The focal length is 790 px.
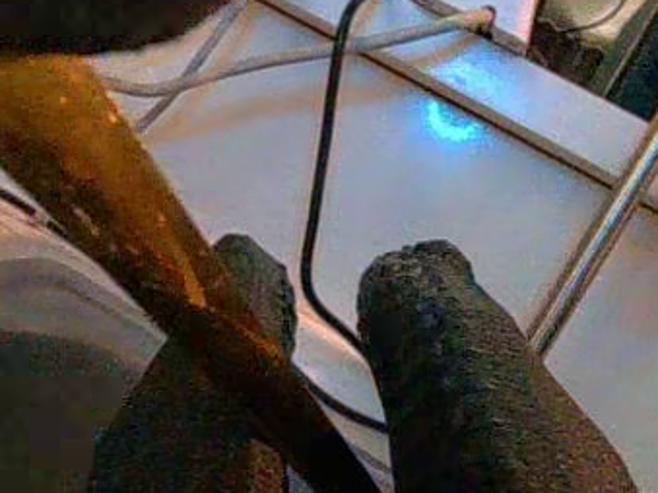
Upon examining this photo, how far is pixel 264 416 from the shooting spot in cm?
7.0

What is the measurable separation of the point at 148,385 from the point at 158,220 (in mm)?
20

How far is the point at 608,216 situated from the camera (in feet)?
1.35

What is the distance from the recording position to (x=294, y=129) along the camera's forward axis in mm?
476

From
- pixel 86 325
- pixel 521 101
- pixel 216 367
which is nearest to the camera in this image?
pixel 216 367

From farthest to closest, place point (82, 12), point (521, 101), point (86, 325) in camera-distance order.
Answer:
point (521, 101) > point (86, 325) > point (82, 12)

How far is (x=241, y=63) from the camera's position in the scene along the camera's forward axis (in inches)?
17.04

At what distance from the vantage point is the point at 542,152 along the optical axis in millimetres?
468

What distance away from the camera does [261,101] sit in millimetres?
475

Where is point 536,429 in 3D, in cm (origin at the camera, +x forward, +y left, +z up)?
(6.5, -1.7, -1.5)

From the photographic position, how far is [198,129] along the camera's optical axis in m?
0.48

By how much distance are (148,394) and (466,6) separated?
404mm

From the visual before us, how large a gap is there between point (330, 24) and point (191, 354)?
0.42 m

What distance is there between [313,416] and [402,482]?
0.033 ft

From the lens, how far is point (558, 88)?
0.45 metres

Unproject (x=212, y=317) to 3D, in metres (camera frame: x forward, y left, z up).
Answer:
(0.064, 0.010, -0.006)

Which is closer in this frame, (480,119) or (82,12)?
(82,12)

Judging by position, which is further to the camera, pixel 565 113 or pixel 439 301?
pixel 565 113

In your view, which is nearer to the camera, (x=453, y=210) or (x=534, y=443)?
(x=534, y=443)

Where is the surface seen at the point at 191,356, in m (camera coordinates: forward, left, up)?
(0.066, 0.012, -0.009)

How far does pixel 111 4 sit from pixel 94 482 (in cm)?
4.1

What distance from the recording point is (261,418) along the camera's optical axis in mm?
70
